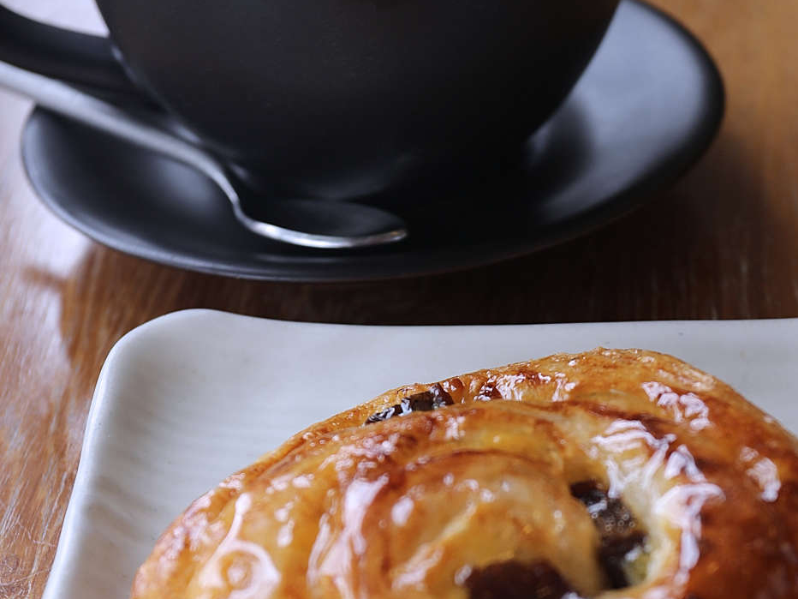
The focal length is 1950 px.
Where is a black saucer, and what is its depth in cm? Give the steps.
Position in the image: (463, 230)
Edge pixels: (65, 218), (717, 127)
Size in the image = √((717 - 65)² + (218 - 127)²) = 658 px
Actual size ≈ 13.2 cm
Depth = focal length × actual size / size in the image = 1950 × 13.2 / 658 = 39.1 cm
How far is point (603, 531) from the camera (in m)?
0.293
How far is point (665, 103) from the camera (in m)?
0.408
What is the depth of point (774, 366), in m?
0.342
